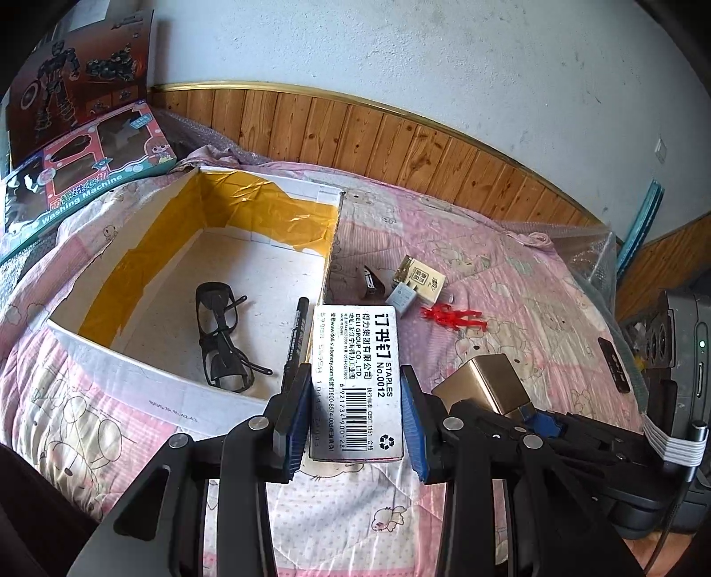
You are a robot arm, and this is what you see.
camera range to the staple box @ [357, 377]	108 millimeters
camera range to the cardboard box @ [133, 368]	128 millimeters
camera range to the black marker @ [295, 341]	305 millimeters
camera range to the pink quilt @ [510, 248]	706 millimeters
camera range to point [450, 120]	573 millimeters
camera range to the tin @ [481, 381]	143 millimeters
